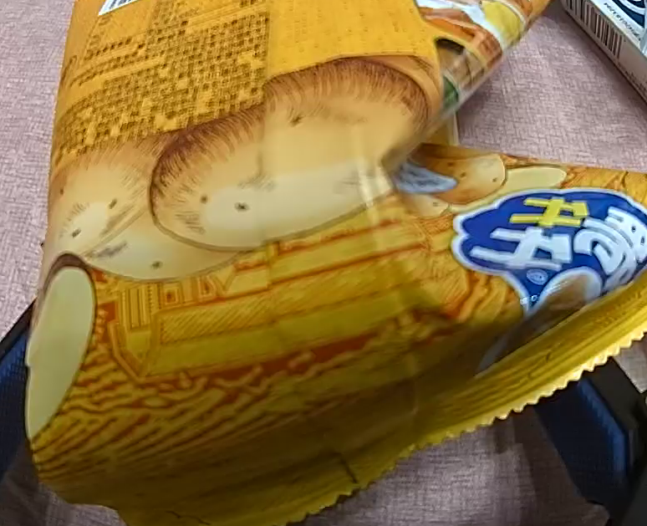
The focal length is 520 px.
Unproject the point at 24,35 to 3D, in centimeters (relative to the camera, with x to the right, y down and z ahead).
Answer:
(-11.1, -7.9, 15.3)

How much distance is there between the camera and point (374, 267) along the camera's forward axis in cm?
5.7

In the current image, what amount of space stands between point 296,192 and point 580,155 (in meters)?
0.120

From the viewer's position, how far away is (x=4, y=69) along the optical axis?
14.5 cm

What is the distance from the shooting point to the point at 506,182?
7.4 centimetres

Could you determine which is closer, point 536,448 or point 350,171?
point 350,171

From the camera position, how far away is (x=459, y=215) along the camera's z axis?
0.069m

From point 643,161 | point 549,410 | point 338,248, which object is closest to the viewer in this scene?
point 338,248

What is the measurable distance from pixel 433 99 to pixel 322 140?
0.016 m

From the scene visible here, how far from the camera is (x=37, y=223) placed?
0.405 feet

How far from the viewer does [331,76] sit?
0.065 meters

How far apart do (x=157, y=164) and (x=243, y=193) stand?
1.3cm

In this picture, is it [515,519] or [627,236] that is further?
[515,519]

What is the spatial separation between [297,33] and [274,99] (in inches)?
0.52

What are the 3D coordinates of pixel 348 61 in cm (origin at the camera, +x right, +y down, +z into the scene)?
(0.4, -2.7, 6.6)

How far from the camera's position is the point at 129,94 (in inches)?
2.71

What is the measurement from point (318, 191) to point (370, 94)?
15mm

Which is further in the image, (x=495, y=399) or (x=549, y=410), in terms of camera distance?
(x=549, y=410)

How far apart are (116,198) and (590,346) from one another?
0.072m

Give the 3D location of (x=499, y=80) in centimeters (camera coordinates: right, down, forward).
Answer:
(5.9, -5.7, 15.3)

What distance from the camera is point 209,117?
6.4cm

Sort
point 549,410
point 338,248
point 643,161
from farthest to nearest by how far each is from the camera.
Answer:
point 643,161 > point 549,410 > point 338,248

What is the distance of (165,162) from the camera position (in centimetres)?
6.3
